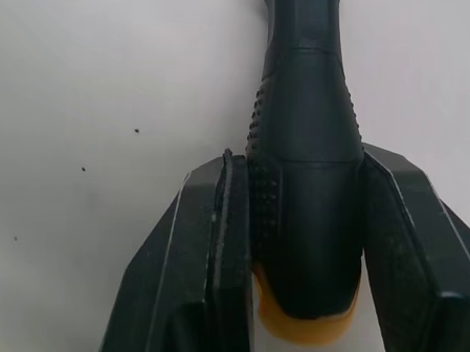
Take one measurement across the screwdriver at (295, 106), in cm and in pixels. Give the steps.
Actual span ≈ 2.0 cm
Edges: (254, 106), (352, 106)
Span in the image = 352 - 254 = 98 px
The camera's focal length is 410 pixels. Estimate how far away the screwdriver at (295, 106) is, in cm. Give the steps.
Depth = focal length · actual span / span in the image = 410 · 2.0 / 98 = 8.4 cm
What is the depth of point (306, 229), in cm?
7.6
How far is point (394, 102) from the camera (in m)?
0.10
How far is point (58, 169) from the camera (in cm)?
10.2
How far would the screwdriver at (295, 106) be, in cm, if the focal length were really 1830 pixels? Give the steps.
Depth = focal length · actual span / span in the image = 1830 · 2.0 / 98 = 37.3 cm
